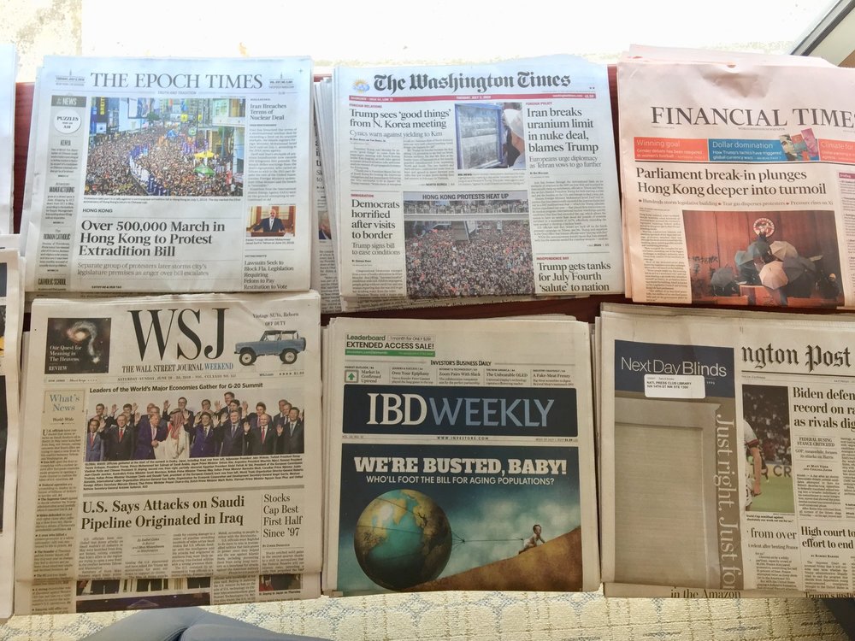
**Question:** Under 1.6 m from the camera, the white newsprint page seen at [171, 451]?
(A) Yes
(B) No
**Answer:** (A)

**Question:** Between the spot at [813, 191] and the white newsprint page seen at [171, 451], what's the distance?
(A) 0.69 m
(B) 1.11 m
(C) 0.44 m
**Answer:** (A)

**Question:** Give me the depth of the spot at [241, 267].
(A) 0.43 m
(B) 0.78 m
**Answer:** (B)

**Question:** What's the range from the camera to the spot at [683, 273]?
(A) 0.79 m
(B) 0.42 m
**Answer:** (A)

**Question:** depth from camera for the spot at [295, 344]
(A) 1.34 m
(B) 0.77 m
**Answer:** (B)

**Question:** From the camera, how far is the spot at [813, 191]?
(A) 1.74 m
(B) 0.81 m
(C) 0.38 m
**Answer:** (B)

